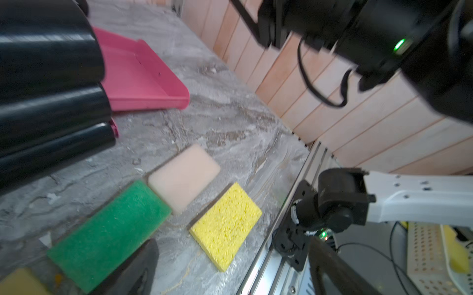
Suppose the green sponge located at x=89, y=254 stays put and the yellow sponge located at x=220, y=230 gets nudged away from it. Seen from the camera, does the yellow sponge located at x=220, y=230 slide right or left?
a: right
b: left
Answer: a
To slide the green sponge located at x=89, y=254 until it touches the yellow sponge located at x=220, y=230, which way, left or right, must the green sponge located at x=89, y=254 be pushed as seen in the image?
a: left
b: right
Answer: b
